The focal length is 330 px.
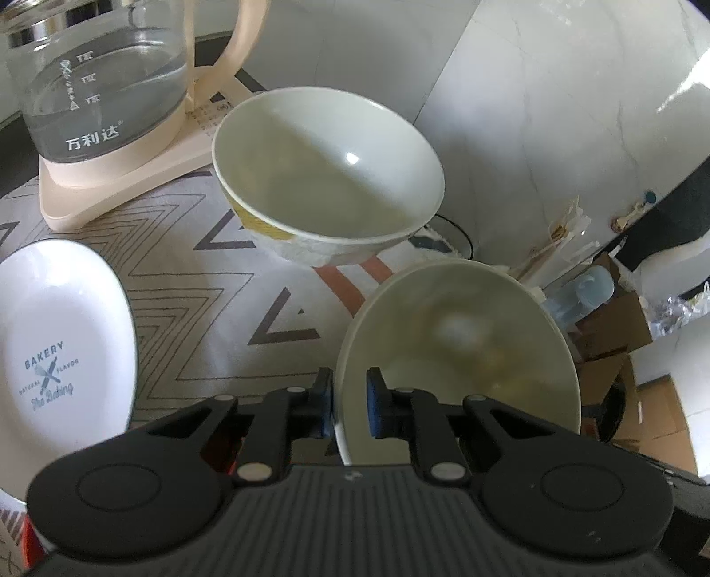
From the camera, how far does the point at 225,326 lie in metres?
0.199

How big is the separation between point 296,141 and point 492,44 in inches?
25.09

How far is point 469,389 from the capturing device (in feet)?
0.659

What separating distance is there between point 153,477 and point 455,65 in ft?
2.884

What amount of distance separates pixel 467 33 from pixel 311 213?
0.691 metres

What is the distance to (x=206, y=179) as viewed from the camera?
0.794 ft

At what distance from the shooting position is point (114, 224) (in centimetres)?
20.2

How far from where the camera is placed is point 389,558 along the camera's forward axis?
3.8 centimetres

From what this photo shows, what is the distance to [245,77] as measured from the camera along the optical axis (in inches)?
12.84

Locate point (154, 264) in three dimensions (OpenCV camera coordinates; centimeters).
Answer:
(-13.6, -2.2, 20.1)

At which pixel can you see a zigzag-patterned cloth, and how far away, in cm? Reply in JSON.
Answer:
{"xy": [213, 302], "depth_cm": 20.3}

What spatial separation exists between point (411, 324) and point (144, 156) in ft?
0.745

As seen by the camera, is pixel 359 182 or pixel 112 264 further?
pixel 359 182

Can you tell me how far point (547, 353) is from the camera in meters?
0.173

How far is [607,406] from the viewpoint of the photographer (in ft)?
2.071

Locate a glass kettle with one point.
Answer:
(95,84)

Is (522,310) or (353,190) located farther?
(353,190)

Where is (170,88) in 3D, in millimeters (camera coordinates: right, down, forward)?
(-130, -150, 178)

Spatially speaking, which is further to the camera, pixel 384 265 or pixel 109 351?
pixel 384 265
